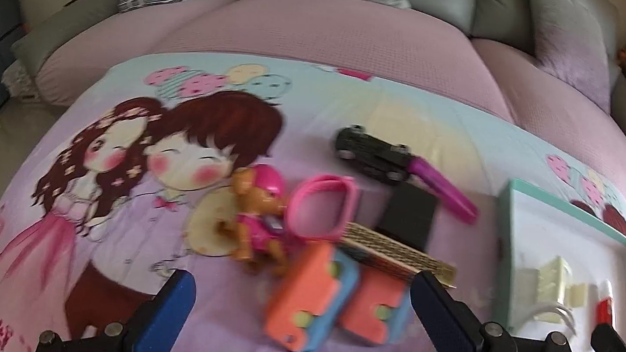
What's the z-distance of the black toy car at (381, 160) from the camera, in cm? about 21.5 cm
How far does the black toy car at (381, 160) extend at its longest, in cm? about 6.6 cm
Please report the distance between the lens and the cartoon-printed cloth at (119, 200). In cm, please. about 21.4 cm
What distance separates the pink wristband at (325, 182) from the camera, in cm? about 20.9 cm
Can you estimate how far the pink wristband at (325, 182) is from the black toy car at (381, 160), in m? about 0.052 m
